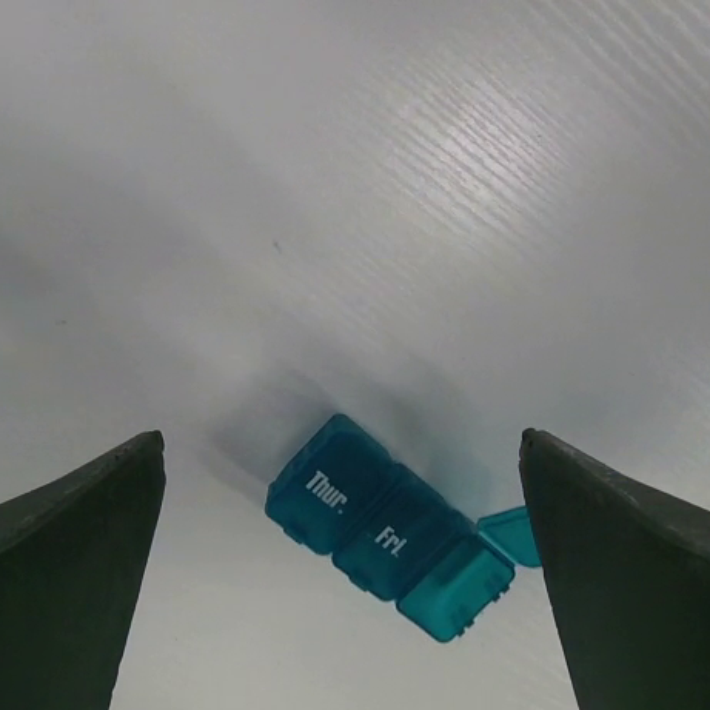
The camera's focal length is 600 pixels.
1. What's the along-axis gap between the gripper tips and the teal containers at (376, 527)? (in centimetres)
About 0.6 cm.
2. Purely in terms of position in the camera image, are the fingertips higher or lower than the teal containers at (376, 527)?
Higher.
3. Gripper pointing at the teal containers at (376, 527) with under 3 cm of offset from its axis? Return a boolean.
false
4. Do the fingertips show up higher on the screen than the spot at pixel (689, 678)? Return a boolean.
True.
